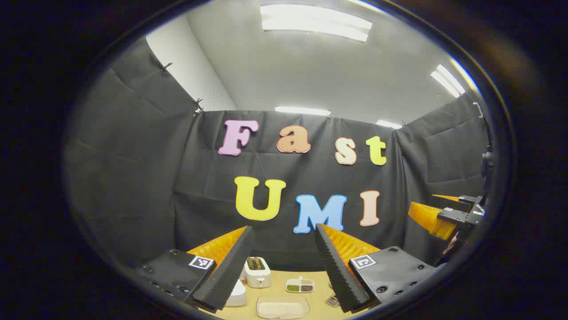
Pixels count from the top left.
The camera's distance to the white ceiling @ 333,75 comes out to 183 centimetres.
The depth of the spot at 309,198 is 91 centimetres.
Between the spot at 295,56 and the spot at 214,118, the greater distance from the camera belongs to the spot at 295,56.
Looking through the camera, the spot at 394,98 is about 174 centimetres away.
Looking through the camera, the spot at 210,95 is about 206 centimetres away.
